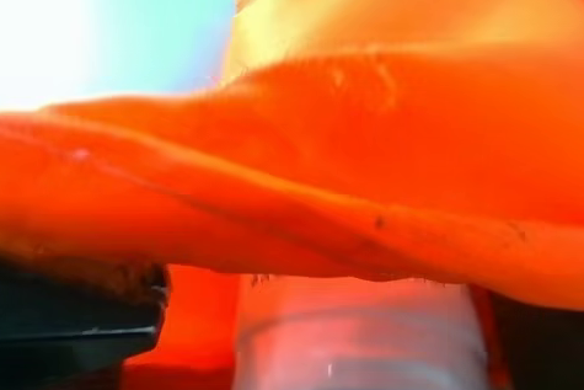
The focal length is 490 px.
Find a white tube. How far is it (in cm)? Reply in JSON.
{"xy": [360, 375], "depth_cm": 7.3}
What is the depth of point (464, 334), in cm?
7.9
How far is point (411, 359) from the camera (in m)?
0.07
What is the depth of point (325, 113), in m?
0.06
